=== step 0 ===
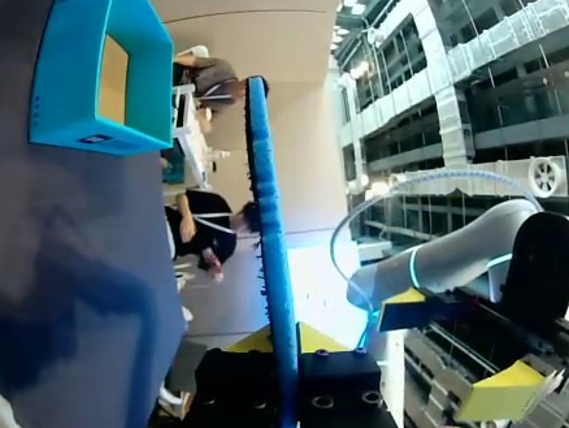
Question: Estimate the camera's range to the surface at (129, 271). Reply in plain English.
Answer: The camera sees the surface at (129, 271) at a depth of 2.0ft.

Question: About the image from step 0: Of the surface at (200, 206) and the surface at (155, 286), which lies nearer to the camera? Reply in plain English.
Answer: Between the surface at (200, 206) and the surface at (155, 286), the one more in the foreground is the surface at (155, 286).

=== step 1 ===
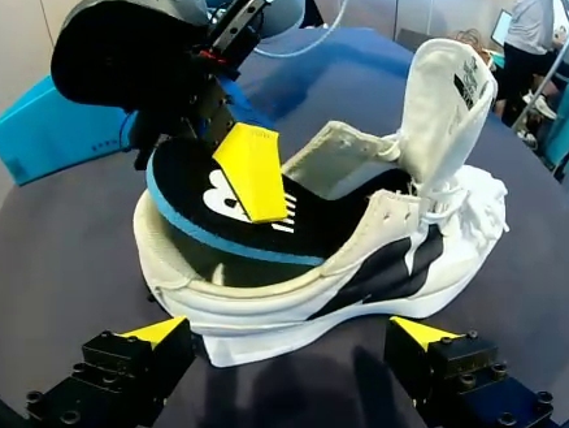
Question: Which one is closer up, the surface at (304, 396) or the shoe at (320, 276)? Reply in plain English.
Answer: Of the two, the surface at (304, 396) and the shoe at (320, 276), the one nearest the camera is the shoe at (320, 276).

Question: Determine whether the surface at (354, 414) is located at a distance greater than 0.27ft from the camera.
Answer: yes

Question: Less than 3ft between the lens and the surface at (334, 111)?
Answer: yes

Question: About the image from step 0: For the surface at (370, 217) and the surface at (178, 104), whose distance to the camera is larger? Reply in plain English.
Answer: Measured from the camera, the farther of the surface at (370, 217) and the surface at (178, 104) is the surface at (370, 217).

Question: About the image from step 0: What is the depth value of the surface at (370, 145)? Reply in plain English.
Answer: The camera is separated from the surface at (370, 145) by 21.7ft.

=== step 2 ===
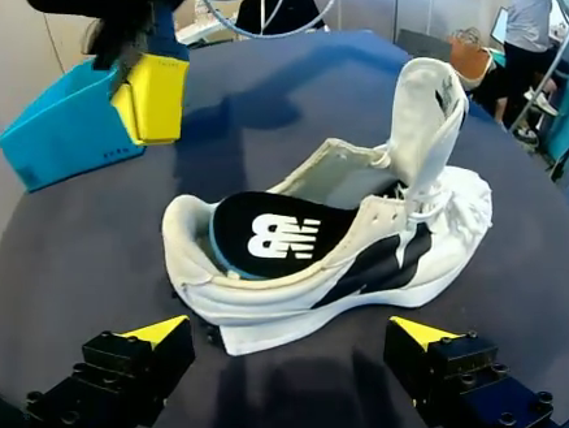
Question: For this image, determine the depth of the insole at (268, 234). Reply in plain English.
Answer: Along the camera's viewing axis, the insole at (268, 234) is 0.5ft out.

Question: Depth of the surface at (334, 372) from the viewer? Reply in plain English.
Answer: The surface at (334, 372) appears at a camera distance of 0.6ft.

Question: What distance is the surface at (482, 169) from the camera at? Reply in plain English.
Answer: The estimated depth of the surface at (482, 169) from the camera is 1.0ft.

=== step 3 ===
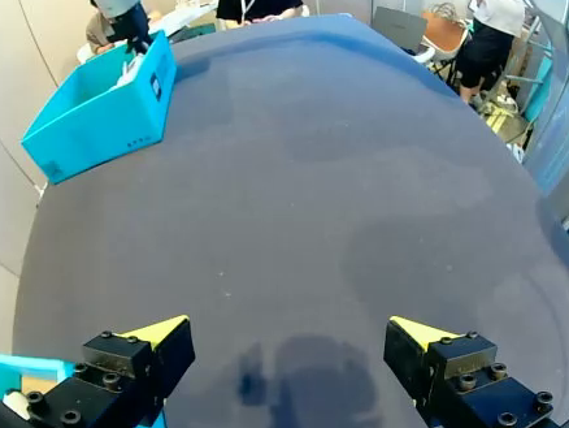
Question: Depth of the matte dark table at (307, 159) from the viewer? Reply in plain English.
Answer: Seen from the camera, the matte dark table at (307, 159) lies at a depth of 1.3ft.

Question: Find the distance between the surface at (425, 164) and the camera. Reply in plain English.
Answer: The surface at (425, 164) has a depth from the camera of 1.3ft.

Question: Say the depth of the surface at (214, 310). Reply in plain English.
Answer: The picture puts the surface at (214, 310) at a depth of 0.9ft.

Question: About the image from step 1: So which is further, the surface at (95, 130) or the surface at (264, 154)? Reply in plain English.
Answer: Depth comparison of the surface at (95, 130) and the surface at (264, 154): the farther is the surface at (95, 130).

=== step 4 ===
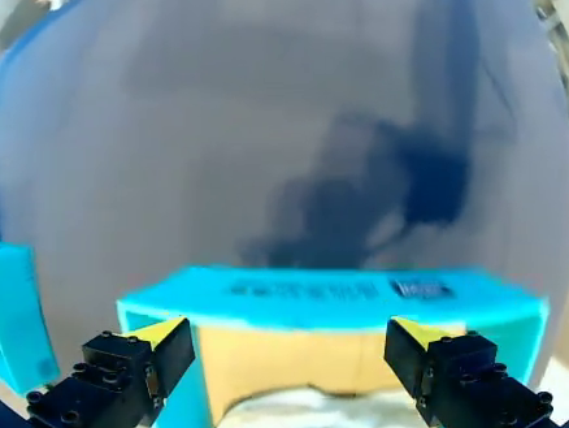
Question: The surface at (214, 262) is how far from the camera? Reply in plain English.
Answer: The surface at (214, 262) lies at roughly 1.1ft from the camera.

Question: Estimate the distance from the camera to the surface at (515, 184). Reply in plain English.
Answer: The distance between the camera and the surface at (515, 184) comes out to 0.9ft.

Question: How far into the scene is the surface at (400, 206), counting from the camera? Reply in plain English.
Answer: The depth of the surface at (400, 206) is 1.0ft.

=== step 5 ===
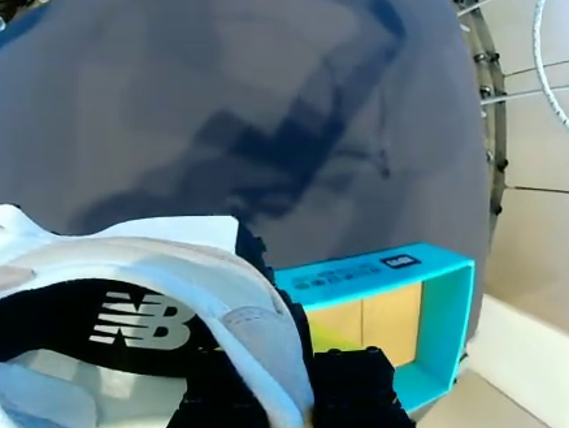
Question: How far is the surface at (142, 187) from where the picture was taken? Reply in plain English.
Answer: The range from the camera to the surface at (142, 187) is 1.3ft.

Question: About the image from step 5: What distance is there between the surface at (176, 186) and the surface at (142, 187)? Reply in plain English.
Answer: The distance separating the surface at (176, 186) and the surface at (142, 187) is roughly 0.2ft.

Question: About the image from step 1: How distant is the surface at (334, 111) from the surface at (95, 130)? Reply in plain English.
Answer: A straight line from the surface at (95, 130) to the surface at (334, 111) would be 1.2ft long.

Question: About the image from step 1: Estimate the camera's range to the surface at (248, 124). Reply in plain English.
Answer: The camera depth at the surface at (248, 124) is 0.4ft.

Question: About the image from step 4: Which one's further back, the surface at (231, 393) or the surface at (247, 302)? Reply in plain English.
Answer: Seen from the camera, of the surface at (231, 393) and the surface at (247, 302) the further one is the surface at (231, 393).

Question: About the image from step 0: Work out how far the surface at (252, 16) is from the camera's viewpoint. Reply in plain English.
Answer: From the lens, the surface at (252, 16) is about 6.1ft away.

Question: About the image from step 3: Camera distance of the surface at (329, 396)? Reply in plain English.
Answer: Judging by eye, the surface at (329, 396) is 0.7ft from the camera.

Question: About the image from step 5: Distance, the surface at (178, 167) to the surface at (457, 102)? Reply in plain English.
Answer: The Euclidean distance from the surface at (178, 167) to the surface at (457, 102) measures 1.9ft.

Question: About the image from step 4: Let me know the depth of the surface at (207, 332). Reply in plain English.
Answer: From the lens, the surface at (207, 332) is about 1.1ft away.

